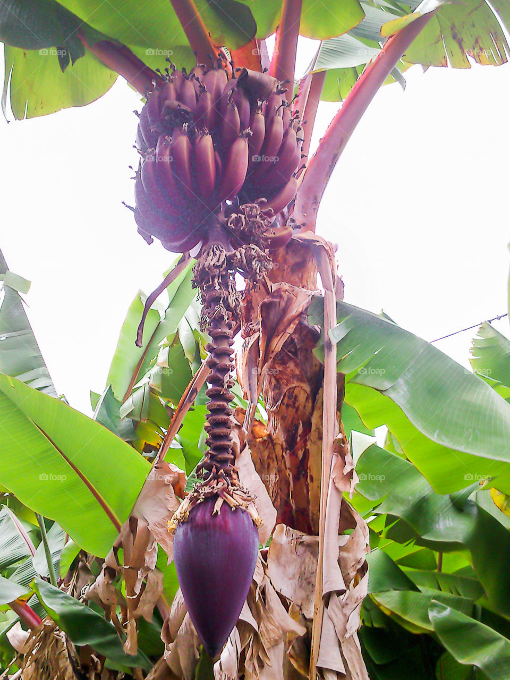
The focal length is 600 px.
the unripe banana at (169,172) to the banana bunch at (212,152) dist	0.088 m
width (the banana bunch)	0.386 m
